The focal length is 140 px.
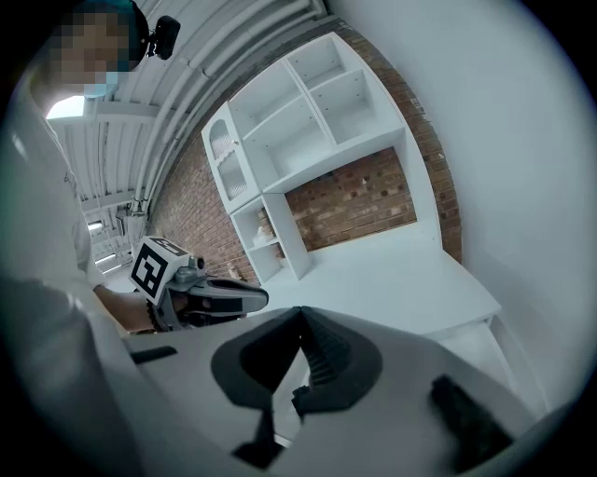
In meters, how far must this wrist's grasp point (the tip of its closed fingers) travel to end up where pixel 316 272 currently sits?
0.70

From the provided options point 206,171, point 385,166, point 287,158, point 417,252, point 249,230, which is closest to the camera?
point 417,252

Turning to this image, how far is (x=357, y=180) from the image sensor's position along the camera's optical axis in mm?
790

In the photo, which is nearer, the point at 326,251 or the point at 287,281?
the point at 287,281

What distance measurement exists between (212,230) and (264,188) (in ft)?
3.60

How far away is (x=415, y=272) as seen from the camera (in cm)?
41.3

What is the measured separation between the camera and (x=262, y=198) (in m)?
0.71

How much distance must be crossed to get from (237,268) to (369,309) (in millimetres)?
1399

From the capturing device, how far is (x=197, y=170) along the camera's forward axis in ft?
4.34

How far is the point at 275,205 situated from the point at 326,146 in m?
0.45

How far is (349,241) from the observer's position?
0.83 metres

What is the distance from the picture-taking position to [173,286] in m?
0.14

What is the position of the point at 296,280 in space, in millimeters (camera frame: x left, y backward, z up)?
(21, -777, -267)

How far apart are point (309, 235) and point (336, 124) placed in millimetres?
741

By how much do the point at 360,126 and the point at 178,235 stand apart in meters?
2.72

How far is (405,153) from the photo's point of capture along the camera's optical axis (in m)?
0.49

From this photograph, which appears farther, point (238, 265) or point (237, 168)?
point (238, 265)

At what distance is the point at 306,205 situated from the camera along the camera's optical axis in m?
0.96

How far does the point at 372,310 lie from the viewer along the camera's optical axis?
1.186ft

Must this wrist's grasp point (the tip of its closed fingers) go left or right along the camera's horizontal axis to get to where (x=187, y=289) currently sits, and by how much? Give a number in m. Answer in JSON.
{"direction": "left", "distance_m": 0.136}

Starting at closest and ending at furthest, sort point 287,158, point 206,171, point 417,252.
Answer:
point 417,252, point 287,158, point 206,171

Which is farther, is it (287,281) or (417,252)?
(287,281)

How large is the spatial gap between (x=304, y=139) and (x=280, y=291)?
90.7 cm

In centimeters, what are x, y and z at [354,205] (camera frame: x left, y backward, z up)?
(-34.2, -84.2, 18.3)

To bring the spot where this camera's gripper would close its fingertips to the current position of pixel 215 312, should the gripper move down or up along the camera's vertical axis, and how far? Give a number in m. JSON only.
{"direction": "down", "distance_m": 0.048}

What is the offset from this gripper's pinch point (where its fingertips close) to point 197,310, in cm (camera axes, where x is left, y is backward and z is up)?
(12.4, -3.6, -4.5)

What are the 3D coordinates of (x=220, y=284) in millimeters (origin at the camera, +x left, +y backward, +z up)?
(123, -194, -78)
